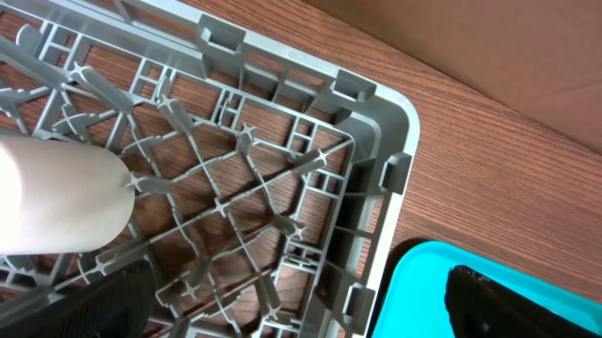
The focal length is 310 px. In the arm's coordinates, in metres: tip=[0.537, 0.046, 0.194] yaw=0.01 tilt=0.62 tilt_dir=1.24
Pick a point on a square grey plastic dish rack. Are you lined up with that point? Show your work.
Square grey plastic dish rack: pixel (372, 125)
Going straight down, the gripper lands at: (252, 230)
Offset right in the picture ≈ 0.092 m
Offset up in the picture ≈ 0.091 m
Picture right, in the arm's axes = (cos(yaw), sin(yaw)) = (cos(0.01), sin(0.01)) = (1.000, 0.010)
Picture up, in the arm's axes = (-sin(yaw), cos(yaw)) = (-0.010, 1.000)
Move = offset right × picture right + offset up × picture up = 0.092 × (1.000, 0.010) + 0.091 × (-0.010, 1.000) = (0.091, 0.092) m
New position = tip + move = (0.537, 0.046) + (0.091, 0.092) = (0.628, 0.138) m
Length of the move = √(0.091² + 0.092²) = 0.129 m
Lined up (within 0.02 m)? 0.129 ≥ 0.02, so no
